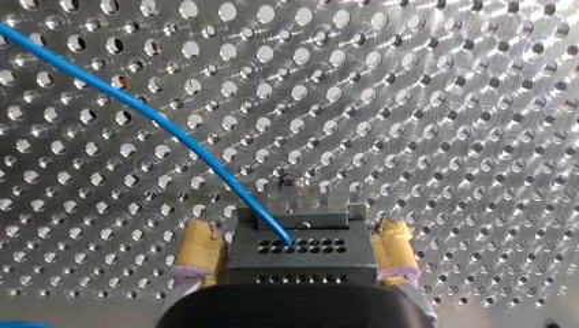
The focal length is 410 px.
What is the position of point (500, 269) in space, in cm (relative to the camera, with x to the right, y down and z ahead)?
(15.3, 6.9, 30.2)

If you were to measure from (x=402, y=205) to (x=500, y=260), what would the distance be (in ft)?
0.288

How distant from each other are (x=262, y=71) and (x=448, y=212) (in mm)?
157

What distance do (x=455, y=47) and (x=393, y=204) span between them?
10.5 centimetres

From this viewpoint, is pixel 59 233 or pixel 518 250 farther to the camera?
pixel 518 250

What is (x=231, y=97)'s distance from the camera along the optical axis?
0.246 meters

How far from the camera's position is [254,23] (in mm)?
229

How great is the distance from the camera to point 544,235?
0.952 ft

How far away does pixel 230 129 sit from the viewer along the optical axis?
10.02 inches

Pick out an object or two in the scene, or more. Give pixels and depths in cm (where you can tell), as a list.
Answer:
- perforated desk (422, 103): 25.0 cm
- black connector (301, 253)
- blue cable (157, 119)

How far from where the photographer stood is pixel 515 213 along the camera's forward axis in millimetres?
283

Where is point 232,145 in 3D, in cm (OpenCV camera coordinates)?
(-3.7, -1.9, 25.9)

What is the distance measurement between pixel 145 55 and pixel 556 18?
232 mm

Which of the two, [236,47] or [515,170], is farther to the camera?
[515,170]

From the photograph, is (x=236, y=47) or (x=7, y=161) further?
(x=7, y=161)

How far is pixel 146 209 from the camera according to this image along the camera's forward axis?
27.3 centimetres

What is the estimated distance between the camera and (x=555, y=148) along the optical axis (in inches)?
10.35

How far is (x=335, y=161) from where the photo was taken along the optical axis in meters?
0.266
